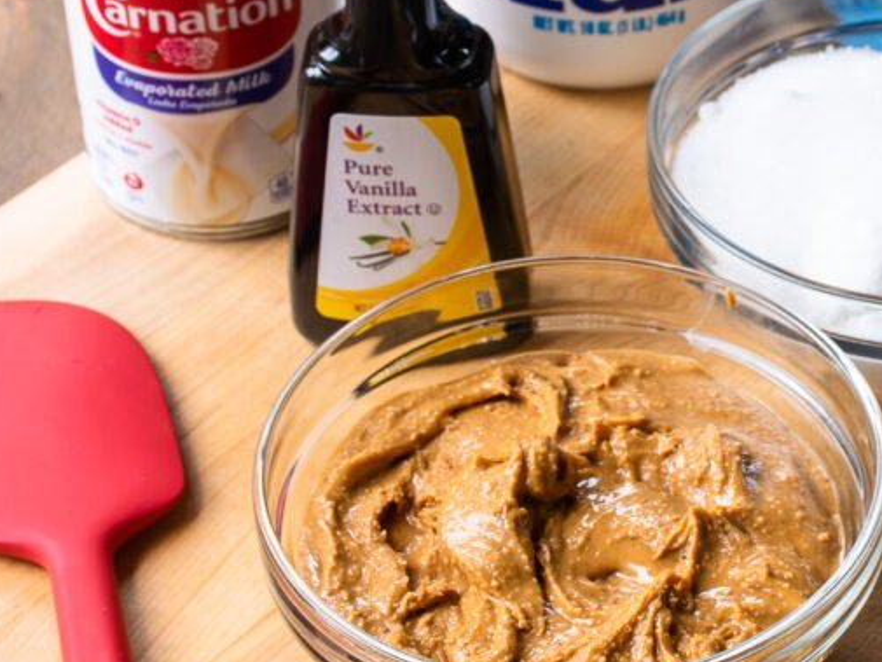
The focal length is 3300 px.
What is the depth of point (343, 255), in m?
0.792
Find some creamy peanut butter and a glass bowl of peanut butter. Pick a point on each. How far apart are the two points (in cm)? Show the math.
Creamy peanut butter: at (570, 517), depth ≈ 72.3 cm
Glass bowl of peanut butter: at (577, 509), depth ≈ 72.5 cm
Offset across the image ≈ 0.2 cm
Depth offset = 72.5 - 72.3 = 0.2 cm
Total distance = √(offset across the image² + depth offset²) = √(0.2² + 0.2²) = 0.3 cm
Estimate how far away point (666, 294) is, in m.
0.778
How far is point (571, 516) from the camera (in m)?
0.723
